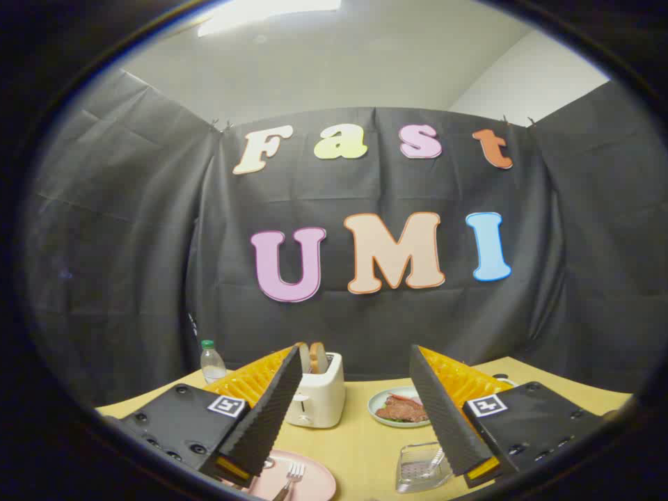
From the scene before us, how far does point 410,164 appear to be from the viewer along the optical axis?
837 millimetres

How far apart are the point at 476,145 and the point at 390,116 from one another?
44.5 centimetres

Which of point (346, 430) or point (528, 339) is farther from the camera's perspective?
point (528, 339)

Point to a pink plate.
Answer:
[313, 481]

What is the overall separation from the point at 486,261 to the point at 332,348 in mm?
674

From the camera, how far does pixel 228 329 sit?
797 mm

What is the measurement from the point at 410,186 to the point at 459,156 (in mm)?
312

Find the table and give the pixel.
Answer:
(365, 444)

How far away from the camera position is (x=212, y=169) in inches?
37.70

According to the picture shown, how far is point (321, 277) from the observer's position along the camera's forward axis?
0.793 metres

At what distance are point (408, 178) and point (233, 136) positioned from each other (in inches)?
38.29

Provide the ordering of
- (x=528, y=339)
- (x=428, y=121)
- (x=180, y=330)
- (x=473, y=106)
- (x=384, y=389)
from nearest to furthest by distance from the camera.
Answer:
(x=384, y=389)
(x=528, y=339)
(x=180, y=330)
(x=428, y=121)
(x=473, y=106)

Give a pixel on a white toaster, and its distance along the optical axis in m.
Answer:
(316, 397), 0.350 m

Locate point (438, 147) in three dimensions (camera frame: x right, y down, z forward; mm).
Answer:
(445, -533, 839)

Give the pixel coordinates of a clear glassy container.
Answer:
[419, 467]

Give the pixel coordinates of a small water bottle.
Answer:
(212,362)

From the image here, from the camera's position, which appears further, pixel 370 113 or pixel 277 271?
pixel 370 113

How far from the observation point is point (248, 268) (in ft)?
2.745

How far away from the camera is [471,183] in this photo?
2.547 ft

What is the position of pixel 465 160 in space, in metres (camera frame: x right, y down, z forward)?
(0.554, -0.464, 0.802)

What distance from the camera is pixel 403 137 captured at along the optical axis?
0.877 meters

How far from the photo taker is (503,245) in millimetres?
699
